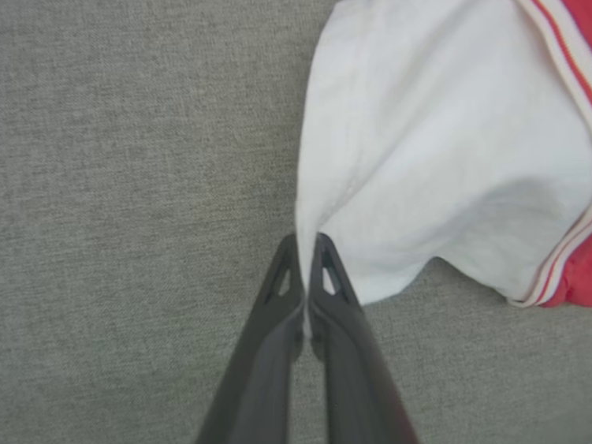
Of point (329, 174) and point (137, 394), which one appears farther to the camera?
point (137, 394)

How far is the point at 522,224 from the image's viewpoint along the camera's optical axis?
139 millimetres

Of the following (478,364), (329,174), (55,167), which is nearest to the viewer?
(329,174)

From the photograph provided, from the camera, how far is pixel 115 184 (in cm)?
13.7

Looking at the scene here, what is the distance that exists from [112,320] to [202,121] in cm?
7.9

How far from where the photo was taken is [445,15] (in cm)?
13.3

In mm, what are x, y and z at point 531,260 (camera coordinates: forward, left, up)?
(145, -89, -15)

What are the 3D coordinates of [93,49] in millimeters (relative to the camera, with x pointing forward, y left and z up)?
(138, 74, 63)

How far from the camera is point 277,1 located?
0.485ft

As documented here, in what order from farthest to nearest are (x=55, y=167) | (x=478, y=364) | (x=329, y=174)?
(x=478, y=364)
(x=55, y=167)
(x=329, y=174)

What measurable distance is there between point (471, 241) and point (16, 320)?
0.167 m

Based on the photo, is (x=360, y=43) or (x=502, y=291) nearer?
(x=360, y=43)

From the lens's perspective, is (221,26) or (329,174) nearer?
(329,174)

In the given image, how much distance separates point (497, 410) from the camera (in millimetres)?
161

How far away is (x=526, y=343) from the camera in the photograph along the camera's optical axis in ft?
0.531

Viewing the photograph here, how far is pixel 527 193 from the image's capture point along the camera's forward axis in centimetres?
12.9

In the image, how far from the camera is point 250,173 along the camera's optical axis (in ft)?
0.472

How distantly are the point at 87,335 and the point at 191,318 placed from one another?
0.037 meters

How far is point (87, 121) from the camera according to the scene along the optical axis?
0.448 feet

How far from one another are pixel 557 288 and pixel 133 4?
0.199m

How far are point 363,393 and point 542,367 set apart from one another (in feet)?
0.463

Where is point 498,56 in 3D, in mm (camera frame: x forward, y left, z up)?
(128, -68, 56)

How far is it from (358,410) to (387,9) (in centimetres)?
12.6
